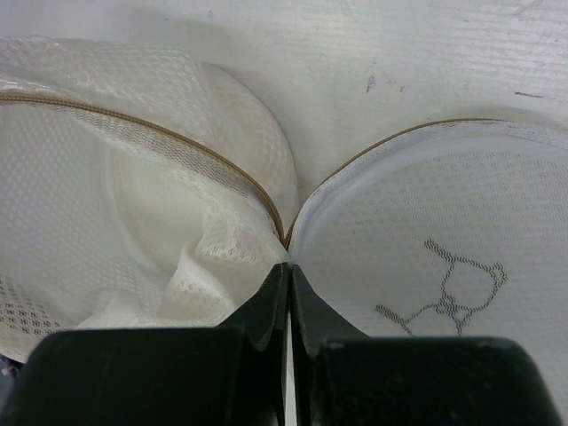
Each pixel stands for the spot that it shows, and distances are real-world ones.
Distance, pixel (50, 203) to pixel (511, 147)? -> 229 mm
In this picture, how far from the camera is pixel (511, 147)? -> 143 mm
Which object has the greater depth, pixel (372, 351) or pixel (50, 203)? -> Pixel (50, 203)
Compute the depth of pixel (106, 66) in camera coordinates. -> 151 mm
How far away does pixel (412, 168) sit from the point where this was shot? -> 157 mm
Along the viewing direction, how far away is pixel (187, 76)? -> 153 mm
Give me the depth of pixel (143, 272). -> 227 mm
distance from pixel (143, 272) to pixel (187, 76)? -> 132 mm
